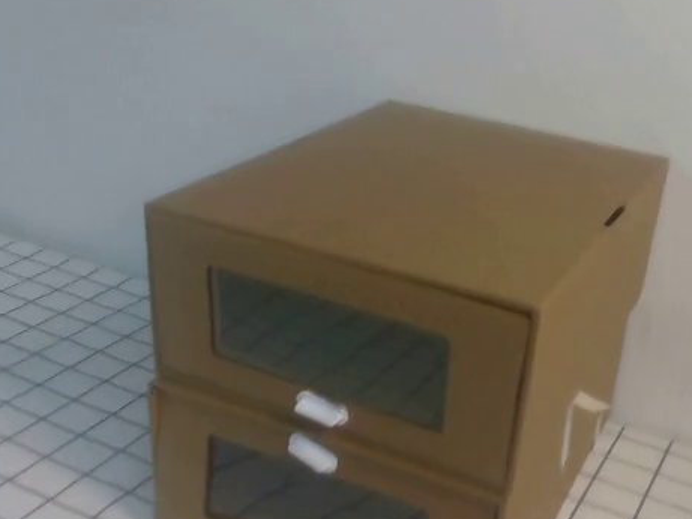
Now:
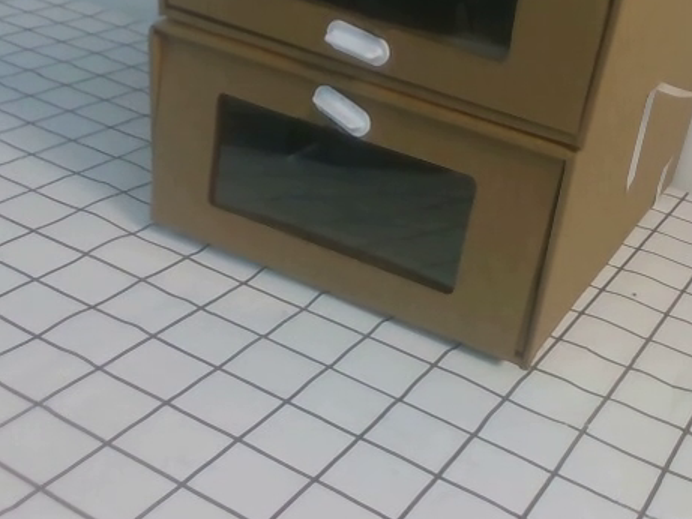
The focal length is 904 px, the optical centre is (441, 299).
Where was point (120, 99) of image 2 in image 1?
[119, 378]
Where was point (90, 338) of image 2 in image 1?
out of view
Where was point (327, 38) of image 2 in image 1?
[297, 407]
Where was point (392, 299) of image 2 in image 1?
out of view
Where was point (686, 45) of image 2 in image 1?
[600, 342]
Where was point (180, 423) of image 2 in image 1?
out of view
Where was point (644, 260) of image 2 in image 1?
[587, 513]
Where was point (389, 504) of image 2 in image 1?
out of view
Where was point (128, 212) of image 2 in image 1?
[134, 515]
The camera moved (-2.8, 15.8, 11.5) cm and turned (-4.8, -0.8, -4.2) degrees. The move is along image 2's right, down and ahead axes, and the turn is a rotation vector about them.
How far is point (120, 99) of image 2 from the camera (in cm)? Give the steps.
In image 1: (119, 378)
Lens distortion: small
With the camera's turn undone = (119, 378) rotated by (4.8, 0.8, 4.2) degrees = (132, 279)
Disparity in y = 279 - 99 = 180 px
Pixels from centre = 279 - 299 = -20 px
Depth = (focal length * move down - pixels from centre * move ahead) / disparity = (904 * 15.8 - (-20) * 11.5) / 180 = (14283.2 - (-230)) / 180 = 14513.2 / 180 = 80.6 cm
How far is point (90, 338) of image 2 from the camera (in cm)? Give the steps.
In image 1: out of view, so can't triangulate
Depth by eye: about 51.9 cm
